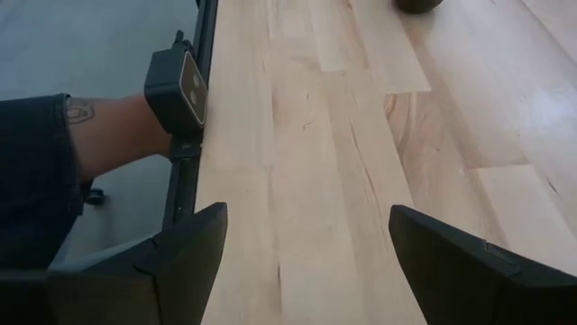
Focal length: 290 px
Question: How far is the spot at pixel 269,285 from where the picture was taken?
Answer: Roughly 174 mm

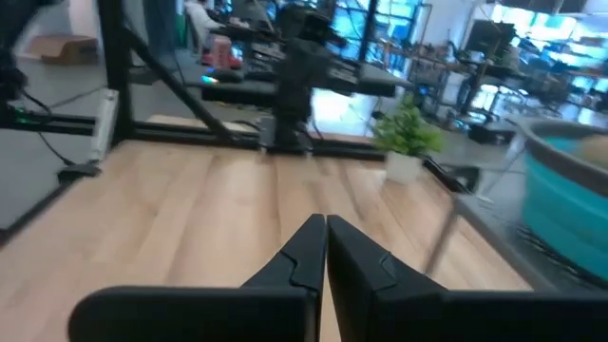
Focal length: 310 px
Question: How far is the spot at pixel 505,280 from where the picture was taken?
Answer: Roughly 442 mm

